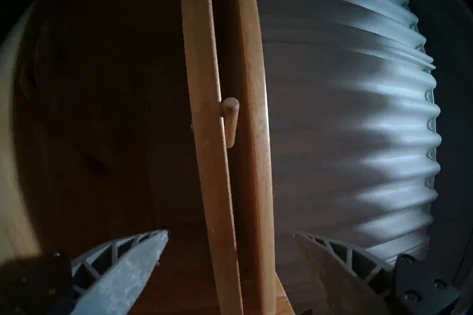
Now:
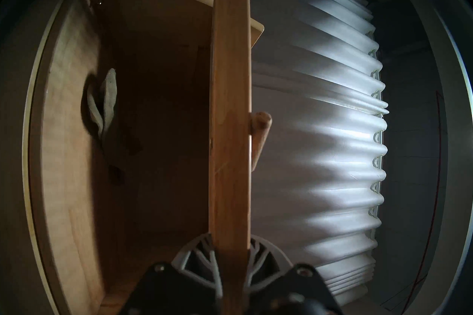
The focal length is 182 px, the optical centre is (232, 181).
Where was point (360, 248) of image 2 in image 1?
[416, 225]
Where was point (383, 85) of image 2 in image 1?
[424, 38]
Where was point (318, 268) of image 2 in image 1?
[371, 249]
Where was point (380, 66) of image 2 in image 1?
[416, 19]
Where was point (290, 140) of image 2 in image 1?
[332, 102]
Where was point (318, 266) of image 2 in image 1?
[370, 246]
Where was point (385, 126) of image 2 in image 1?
[434, 84]
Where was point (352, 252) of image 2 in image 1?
[406, 230]
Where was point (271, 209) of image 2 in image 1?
[315, 186]
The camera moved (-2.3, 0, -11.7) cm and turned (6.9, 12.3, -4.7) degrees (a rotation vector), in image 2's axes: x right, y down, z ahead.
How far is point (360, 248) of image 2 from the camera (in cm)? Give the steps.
Match in image 1: (416, 225)
Lens distortion: too large to triangulate
Depth by eye ~ 159.1 cm
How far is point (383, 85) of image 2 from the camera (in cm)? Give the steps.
Match in image 1: (424, 38)
Lens distortion: too large to triangulate
Depth by eye ~ 149.6 cm
